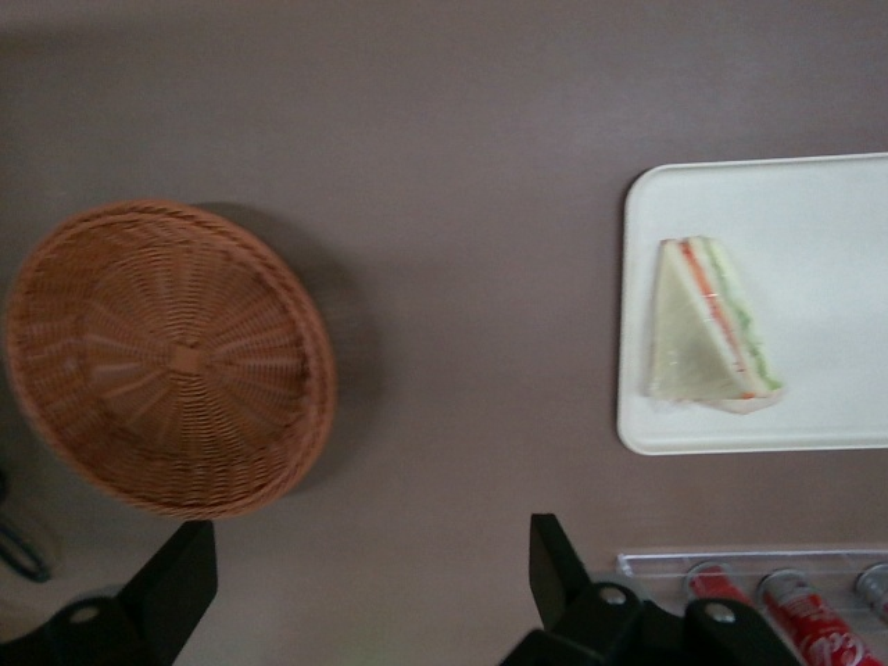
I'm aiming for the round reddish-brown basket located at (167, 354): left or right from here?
Left.
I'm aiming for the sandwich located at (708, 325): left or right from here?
Right.
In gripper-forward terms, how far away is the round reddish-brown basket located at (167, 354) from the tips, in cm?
34.3 cm forward.
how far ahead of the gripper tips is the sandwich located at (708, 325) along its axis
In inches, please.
12.5 in ahead.
